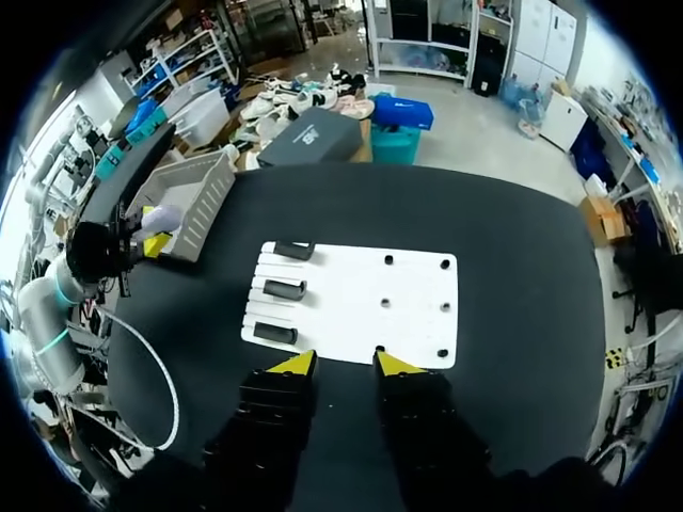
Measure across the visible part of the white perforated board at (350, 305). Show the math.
Real size ≈ 15.6 cm
Endpoints: (347, 361), (355, 248)
Size in pixels = √((355 − 347)² + (361 − 248)²) = 113 px
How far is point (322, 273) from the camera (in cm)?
31.6
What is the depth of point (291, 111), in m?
0.688
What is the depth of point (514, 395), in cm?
21.6
